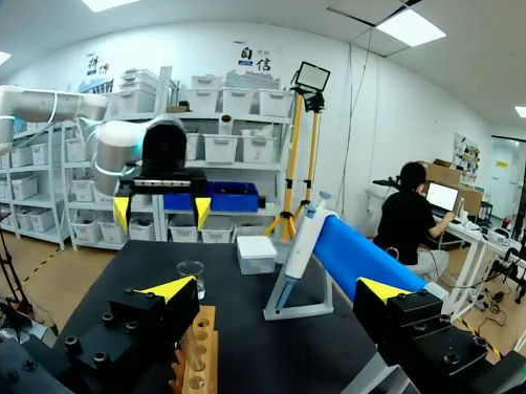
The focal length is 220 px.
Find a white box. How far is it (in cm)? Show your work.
Position in the image: (256, 250)
Edges: (238, 256), (276, 253)
Size in pixels = sqrt((276 - 238)^2 + (256 - 253)^2) = 38 px
True size ≈ 10.8 cm
Distance from the camera = focal length * true size / size in pixels = 220 * 10.8 / 38 = 62.5 cm
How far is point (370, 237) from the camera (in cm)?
300.6
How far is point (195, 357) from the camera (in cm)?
23.8
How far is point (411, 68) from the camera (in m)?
2.456
